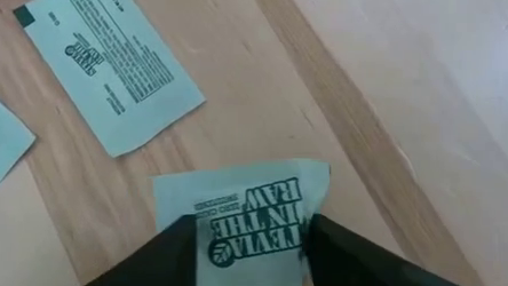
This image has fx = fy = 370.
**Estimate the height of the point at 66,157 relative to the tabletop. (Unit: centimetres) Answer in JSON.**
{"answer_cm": 0.0}

